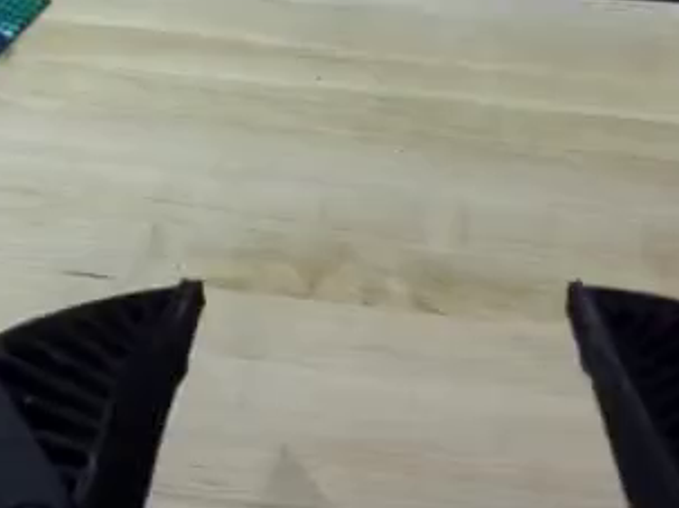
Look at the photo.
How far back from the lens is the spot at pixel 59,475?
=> Its depth is about 0.120 m.
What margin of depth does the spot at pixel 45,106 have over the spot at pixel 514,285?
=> By about 0.098 m.
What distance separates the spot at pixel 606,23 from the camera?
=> It's 0.660 m away.
